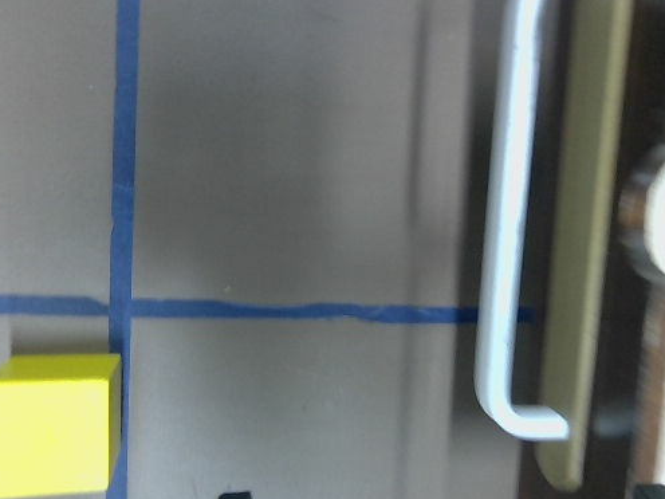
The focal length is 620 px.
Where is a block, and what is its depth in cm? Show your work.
Position in the image: (47, 408)
Endpoints: (48, 356), (51, 494)
Size in the image = sqrt((51 - 48)**2 + (494 - 356)**2) = 138 px
Actual size ~ 6.6 cm
Distance from the camera = focal length * actual size / size in the image = 620 * 6.6 / 138 = 29.7 cm
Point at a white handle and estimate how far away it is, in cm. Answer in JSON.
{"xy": [542, 428], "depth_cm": 30.3}
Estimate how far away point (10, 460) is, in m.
0.275
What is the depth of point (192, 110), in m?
0.327
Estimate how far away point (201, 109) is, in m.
0.328
